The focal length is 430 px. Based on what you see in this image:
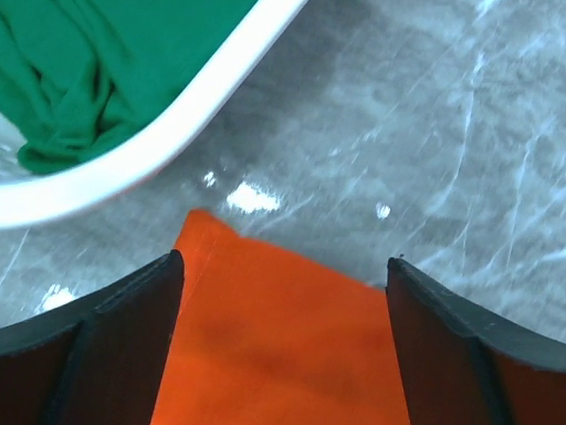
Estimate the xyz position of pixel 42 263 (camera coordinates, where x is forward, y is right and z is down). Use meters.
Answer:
(0.194, -0.106, 0.023)

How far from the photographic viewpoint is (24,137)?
0.179 meters

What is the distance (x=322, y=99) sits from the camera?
0.204 metres

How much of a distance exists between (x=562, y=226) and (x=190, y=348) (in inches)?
7.40

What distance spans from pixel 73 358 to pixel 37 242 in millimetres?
132

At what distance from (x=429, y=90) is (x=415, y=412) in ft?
0.495

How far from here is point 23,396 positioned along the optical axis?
68 mm

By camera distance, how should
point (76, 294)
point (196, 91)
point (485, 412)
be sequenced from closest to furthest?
1. point (485, 412)
2. point (196, 91)
3. point (76, 294)

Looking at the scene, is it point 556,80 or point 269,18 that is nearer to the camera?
point 269,18

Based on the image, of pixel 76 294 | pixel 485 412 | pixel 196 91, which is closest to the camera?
pixel 485 412

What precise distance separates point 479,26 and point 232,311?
0.183 m

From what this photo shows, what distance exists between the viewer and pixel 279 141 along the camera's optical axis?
0.202 metres

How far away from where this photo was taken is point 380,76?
20.6cm

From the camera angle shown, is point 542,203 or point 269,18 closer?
point 269,18

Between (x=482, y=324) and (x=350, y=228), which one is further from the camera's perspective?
(x=350, y=228)

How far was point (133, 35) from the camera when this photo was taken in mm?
142

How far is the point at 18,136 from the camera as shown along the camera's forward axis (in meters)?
0.184

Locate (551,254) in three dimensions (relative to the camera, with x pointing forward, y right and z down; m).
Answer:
(0.206, 0.132, 0.020)

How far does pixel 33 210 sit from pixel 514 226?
0.200 metres

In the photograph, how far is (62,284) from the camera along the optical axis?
19.4cm

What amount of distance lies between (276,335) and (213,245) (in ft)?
0.165

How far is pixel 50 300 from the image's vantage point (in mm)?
193

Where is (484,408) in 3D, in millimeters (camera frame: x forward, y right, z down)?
(69, 33, 32)
